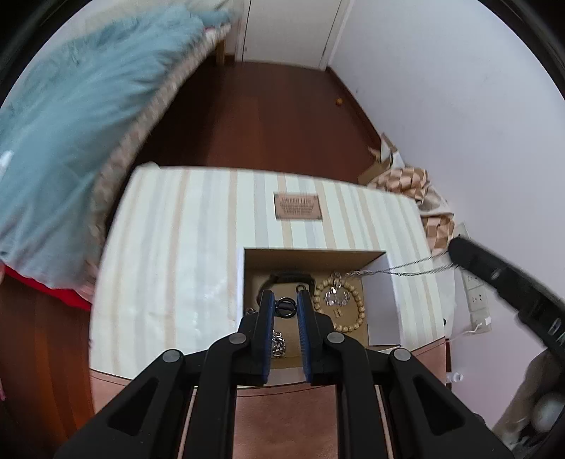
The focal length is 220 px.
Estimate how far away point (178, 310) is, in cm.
23.9
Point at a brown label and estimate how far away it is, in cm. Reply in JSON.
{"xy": [298, 207], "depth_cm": 33.9}
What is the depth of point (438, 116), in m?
0.679
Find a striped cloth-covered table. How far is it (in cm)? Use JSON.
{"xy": [170, 254], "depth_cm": 26.6}
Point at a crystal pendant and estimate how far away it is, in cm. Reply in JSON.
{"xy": [335, 295], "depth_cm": 28.4}
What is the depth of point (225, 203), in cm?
31.6
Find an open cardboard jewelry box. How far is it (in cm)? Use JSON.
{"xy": [376, 304], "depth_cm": 26.0}
